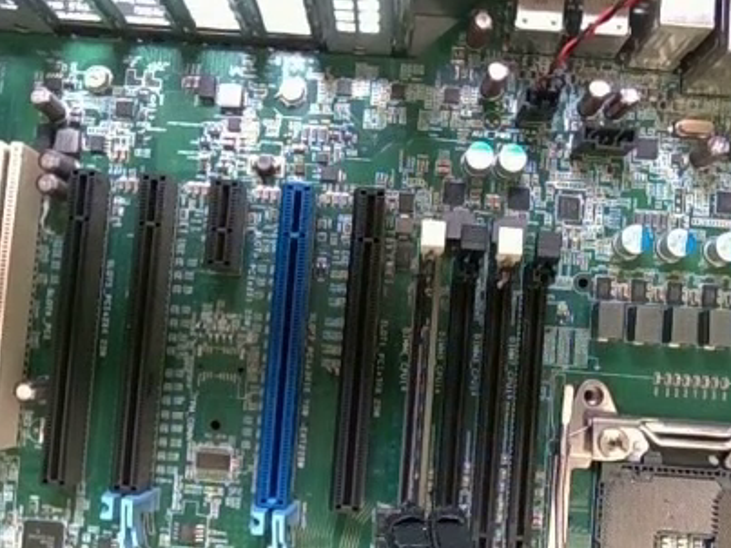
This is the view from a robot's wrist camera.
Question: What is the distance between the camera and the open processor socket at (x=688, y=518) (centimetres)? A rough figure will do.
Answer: 19

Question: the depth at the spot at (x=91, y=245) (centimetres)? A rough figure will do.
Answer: 21

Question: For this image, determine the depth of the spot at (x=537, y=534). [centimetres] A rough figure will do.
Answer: 19

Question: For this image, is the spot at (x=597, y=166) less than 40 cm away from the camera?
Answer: Yes.

